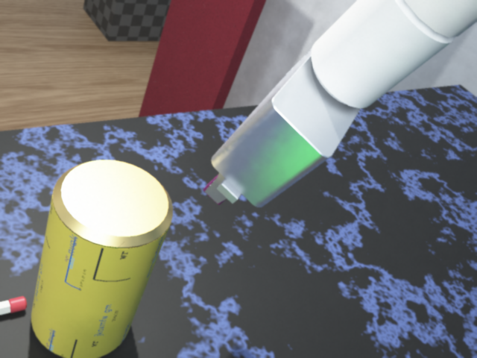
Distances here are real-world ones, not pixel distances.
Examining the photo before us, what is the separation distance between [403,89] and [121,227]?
2154mm

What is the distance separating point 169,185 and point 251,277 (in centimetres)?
12.0

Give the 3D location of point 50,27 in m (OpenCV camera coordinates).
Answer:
(-0.790, -0.637, 2.191)

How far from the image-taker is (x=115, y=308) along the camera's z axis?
1.004 feet

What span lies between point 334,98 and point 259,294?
22.8cm

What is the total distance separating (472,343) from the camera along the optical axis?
0.478m

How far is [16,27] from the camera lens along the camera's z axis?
209.9 cm

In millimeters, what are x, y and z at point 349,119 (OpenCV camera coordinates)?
(53, -28, 249)

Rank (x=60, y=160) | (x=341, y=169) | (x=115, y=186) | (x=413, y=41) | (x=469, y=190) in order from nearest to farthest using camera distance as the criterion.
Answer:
(x=413, y=41) < (x=115, y=186) < (x=60, y=160) < (x=341, y=169) < (x=469, y=190)

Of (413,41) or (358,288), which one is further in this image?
(358,288)

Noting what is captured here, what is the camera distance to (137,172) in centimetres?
30.6

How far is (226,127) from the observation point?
0.598m

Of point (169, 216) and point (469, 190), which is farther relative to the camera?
point (469, 190)

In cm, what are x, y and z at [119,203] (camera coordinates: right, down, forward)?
(-6.4, 1.4, 28.3)

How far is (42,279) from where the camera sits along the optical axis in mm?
306

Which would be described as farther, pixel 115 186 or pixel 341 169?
pixel 341 169

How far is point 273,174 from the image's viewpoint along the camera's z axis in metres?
0.246

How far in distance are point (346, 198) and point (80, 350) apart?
34.2cm

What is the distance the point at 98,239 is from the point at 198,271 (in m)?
0.175

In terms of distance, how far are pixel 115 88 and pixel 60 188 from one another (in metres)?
1.828

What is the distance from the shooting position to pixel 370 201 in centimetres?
59.0

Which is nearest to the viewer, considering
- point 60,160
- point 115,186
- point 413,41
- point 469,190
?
point 413,41

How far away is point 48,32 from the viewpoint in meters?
2.157
